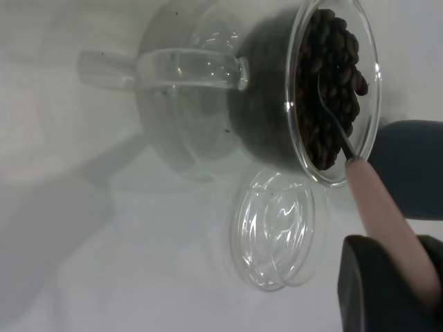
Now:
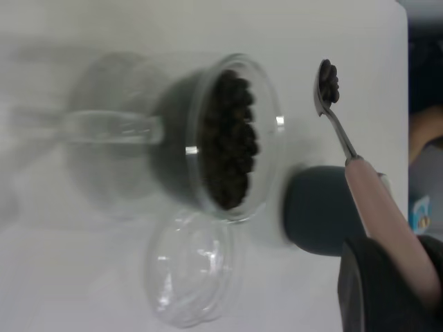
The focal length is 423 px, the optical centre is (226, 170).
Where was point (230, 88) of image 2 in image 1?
[325, 28]
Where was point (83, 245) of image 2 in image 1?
[169, 207]
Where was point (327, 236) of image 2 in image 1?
[419, 196]
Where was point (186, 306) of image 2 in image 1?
[270, 269]
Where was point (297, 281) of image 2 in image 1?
hidden
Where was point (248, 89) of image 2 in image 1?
[343, 30]
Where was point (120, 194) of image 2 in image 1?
[203, 155]
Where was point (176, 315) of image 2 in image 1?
[261, 278]
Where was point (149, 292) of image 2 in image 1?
[234, 255]
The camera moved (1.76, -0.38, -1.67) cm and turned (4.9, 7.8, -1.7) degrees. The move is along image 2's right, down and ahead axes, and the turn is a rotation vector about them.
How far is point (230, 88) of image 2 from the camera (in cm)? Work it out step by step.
Same point in image 1: (325, 28)
Lens distortion: small
Without the rotation = (325, 28) rotated by (-4.9, -7.8, 1.7) degrees = (268, 72)
Shift in x = 268 - 230 = 38 px
Pixels from centre = 268 - 226 = 42 px
Depth = (focal length * move right - pixels from centre * move ahead) / shift = (423 * 1.76 - 42 * (-1.67)) / 38 = (744.48 - (-70.14)) / 38 = 814.62 / 38 = 21.4 cm
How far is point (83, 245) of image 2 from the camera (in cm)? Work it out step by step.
Same point in image 1: (169, 207)
Lens distortion: small
Without the rotation = (169, 207) rotated by (-4.9, -7.8, 1.7) degrees = (106, 243)
Shift in x = 106 - 83 = 23 px
Pixels from centre = 106 - 226 = -120 px
Depth = (focal length * move right - pixels from centre * move ahead) / shift = (423 * 1.76 - (-120) * (-1.67)) / 23 = (744.48 - 200.4) / 23 = 544.08 / 23 = 23.7 cm
